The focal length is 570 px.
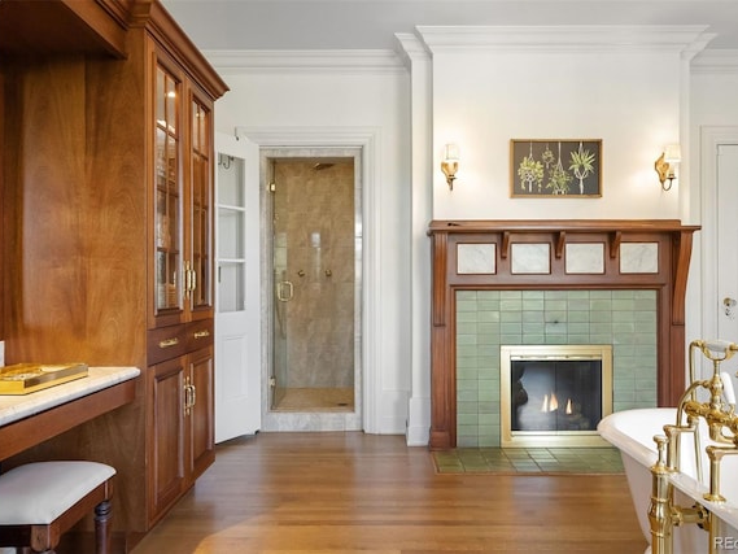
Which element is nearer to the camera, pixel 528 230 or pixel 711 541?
pixel 711 541

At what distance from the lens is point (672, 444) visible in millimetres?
1553

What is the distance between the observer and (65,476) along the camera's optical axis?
1.88 m

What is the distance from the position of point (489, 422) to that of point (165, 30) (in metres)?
2.94

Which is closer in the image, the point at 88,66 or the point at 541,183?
the point at 88,66

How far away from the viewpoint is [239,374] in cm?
401

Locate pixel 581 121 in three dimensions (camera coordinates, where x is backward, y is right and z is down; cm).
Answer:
(-383, 144, -106)

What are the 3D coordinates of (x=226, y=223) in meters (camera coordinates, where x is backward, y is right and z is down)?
(-3.92, -0.97, -0.36)

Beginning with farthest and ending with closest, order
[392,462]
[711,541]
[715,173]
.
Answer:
[715,173]
[392,462]
[711,541]

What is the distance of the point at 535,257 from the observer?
12.2 feet

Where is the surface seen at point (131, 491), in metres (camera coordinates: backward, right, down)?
(-2.26, -0.93, 0.84)

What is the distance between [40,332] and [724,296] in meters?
4.36

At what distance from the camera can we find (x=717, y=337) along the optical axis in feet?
13.3

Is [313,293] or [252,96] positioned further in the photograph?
[313,293]

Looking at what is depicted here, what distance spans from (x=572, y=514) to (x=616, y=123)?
100 inches

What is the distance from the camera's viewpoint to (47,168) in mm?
2270

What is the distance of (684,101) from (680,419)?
3071 mm

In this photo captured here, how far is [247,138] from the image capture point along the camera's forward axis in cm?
418

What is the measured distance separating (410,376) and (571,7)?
265 cm

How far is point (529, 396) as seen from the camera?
12.5ft

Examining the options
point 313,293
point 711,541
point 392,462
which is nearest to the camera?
point 711,541

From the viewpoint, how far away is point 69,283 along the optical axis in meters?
2.28

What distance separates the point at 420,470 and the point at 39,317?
7.05 feet
